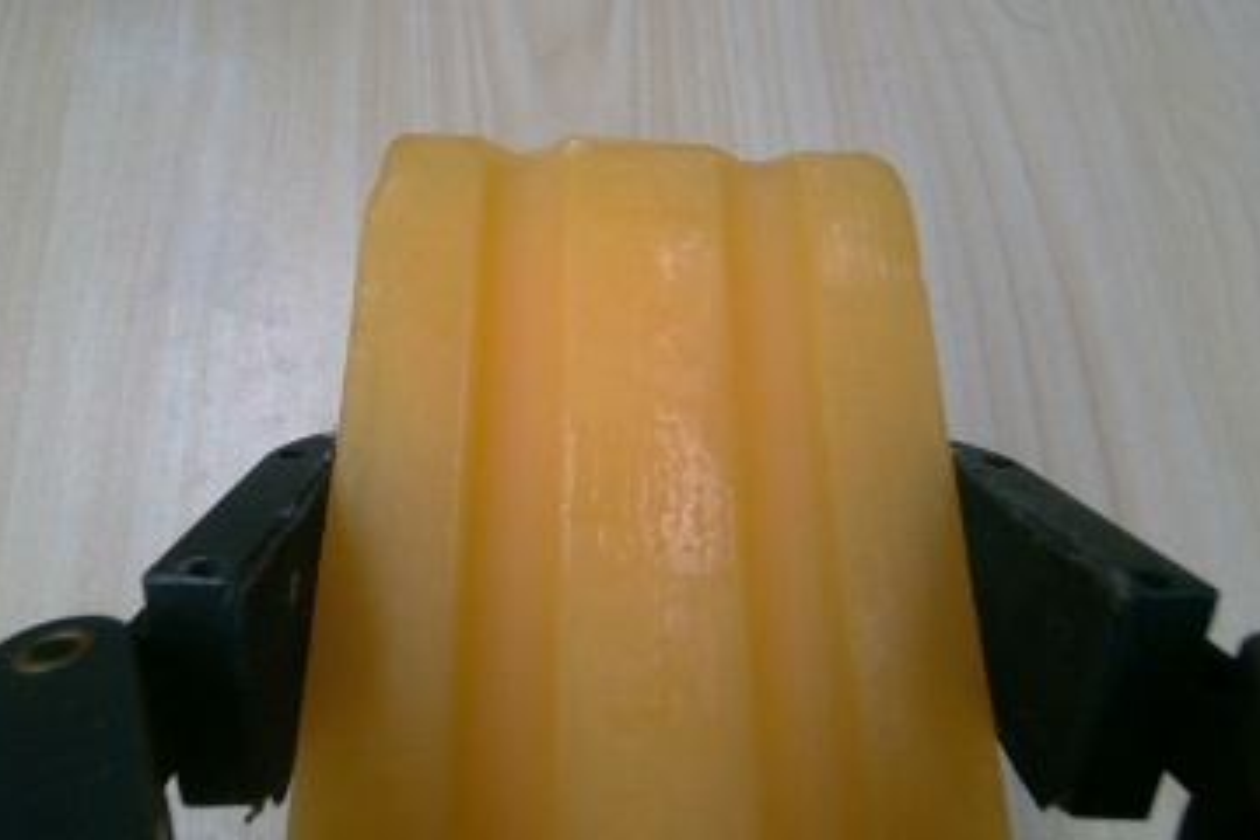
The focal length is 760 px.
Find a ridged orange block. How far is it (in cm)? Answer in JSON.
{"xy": [645, 645], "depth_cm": 7.5}
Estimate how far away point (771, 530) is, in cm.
7.9
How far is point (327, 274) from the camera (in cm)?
19.9
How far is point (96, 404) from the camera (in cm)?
18.9
